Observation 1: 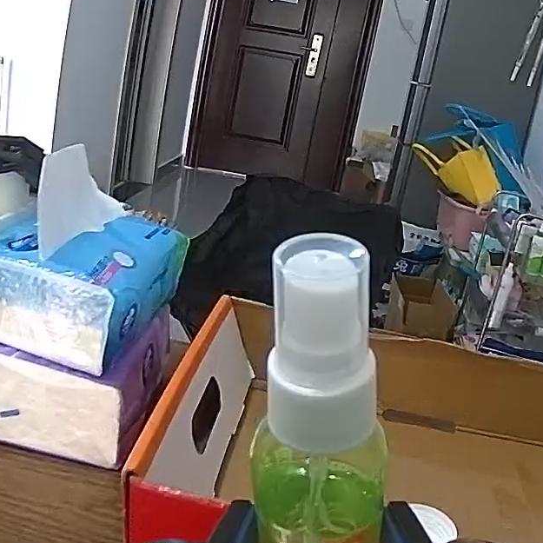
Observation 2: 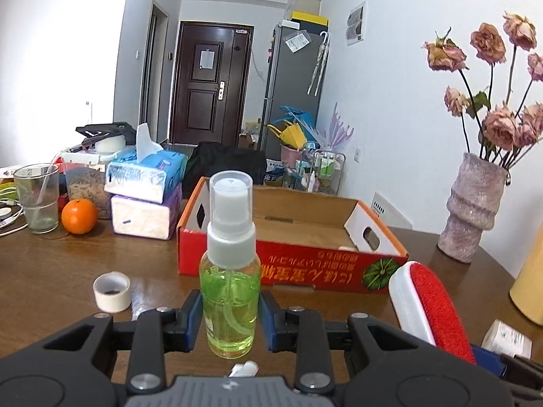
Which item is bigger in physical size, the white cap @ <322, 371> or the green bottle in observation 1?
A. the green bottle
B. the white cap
A
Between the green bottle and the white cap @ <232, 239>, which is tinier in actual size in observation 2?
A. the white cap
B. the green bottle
A
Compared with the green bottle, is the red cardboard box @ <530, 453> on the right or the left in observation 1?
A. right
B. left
A
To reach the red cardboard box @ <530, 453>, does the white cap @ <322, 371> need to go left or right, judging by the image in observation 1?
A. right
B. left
A
